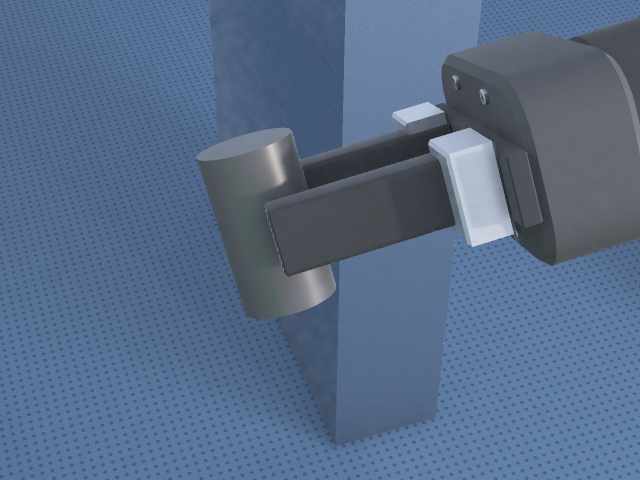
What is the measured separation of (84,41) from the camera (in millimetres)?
2713

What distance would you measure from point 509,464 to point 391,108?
2.233ft

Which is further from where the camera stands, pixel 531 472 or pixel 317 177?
pixel 531 472

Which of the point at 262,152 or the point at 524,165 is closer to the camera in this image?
the point at 524,165

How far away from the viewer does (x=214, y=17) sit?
6.601 ft

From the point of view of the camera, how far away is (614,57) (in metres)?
0.358

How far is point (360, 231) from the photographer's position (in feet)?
1.141

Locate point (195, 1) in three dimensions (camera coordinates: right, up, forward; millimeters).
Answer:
(-292, 559, 2837)

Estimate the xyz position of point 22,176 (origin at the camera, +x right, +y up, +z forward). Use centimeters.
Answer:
(-58.3, 12.4, 237.1)

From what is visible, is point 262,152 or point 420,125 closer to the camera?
point 262,152

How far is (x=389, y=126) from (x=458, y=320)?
686 millimetres

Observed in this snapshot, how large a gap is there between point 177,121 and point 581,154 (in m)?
2.212

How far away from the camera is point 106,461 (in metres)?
1.874

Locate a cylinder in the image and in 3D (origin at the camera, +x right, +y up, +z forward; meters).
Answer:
[246, 225], at (-0.022, 0.004, 0.359)

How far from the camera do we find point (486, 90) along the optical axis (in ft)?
1.159

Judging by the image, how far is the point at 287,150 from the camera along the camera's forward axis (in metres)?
0.359

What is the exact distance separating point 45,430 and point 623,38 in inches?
66.15

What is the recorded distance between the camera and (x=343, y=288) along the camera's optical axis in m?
1.655
